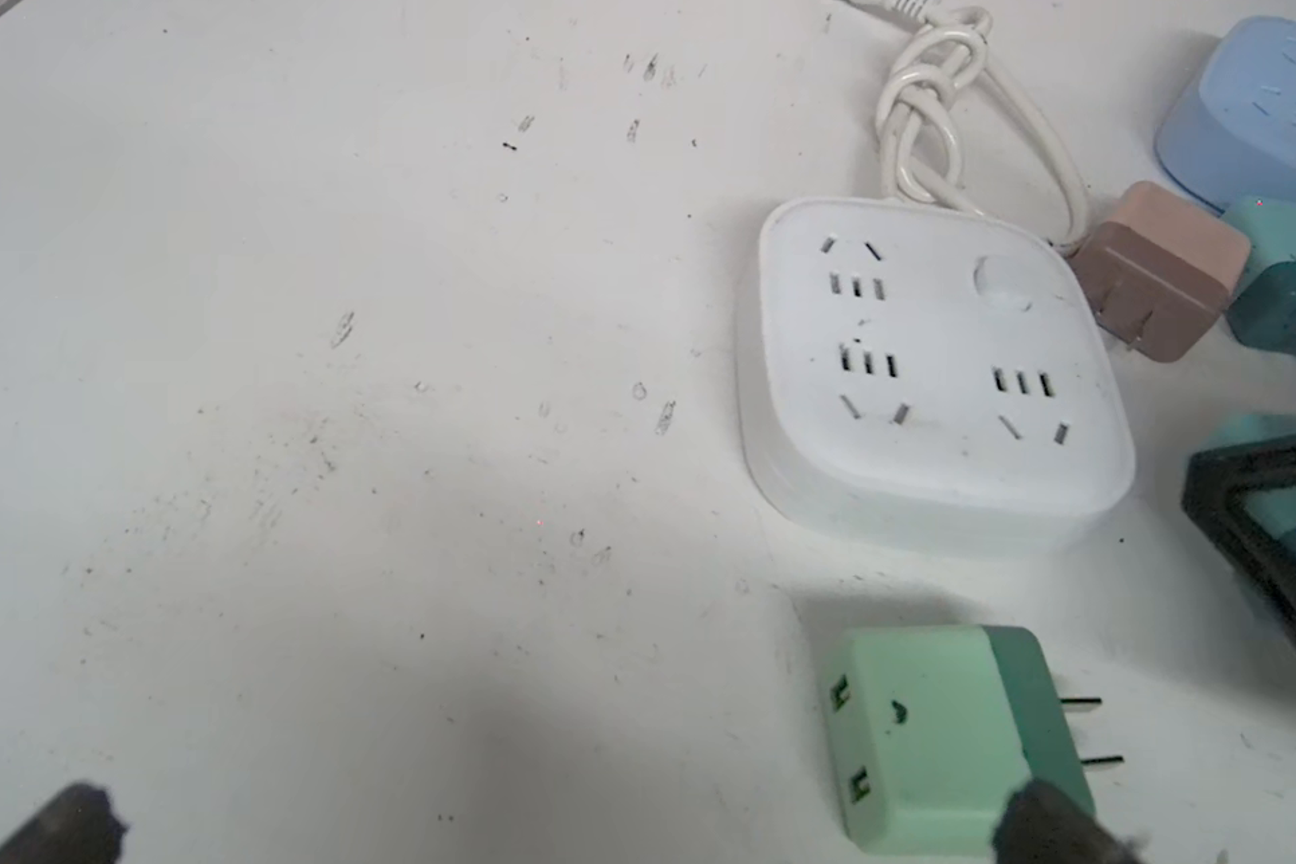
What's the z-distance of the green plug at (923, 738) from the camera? It's 19.0 cm away.
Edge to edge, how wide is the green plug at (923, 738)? Best guess: 5.0 cm.
